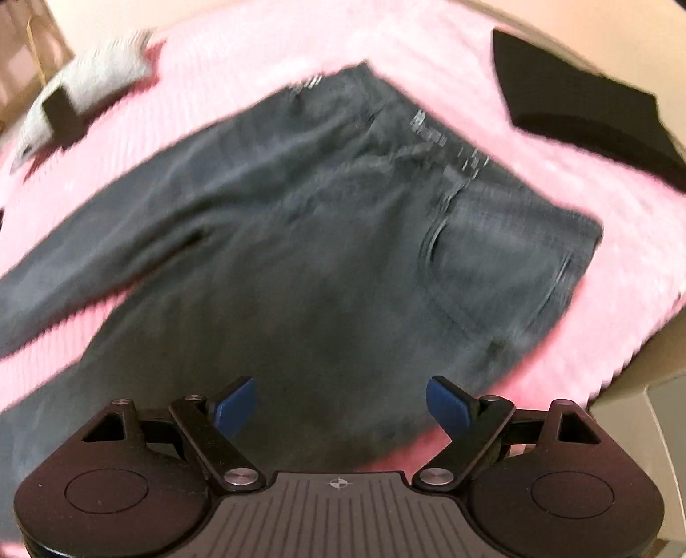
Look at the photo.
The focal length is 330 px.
<question>Range to the surface at <163, 137>?</question>
<answer>40.4 cm.</answer>
<question>When you look at this picture and think about how far things are from the camera, which would you say is nearer, the surface at <456, 89> or the surface at <581, 387>?</question>
<answer>The surface at <581, 387>.</answer>
<question>Work out how much farther the surface at <498, 46> lies from the camera than the surface at <268, 453> does.</question>
<answer>22.4 cm.</answer>
<question>Work out which of the surface at <70, 365> and the surface at <524, 161> is closer to the camera.</question>
<answer>The surface at <70, 365>.</answer>
<question>What is the Euclidean distance between the surface at <581, 387> and the surface at <456, 89>?</question>
<answer>39.3 cm.</answer>
<question>What is the distance between the surface at <70, 365> and the surface at <498, 46>, measured point to point?</question>
<answer>76.4 cm.</answer>
<question>Please give distance of the surface at <268, 453> from the surface at <163, 137>.</question>
<answer>44.3 cm.</answer>
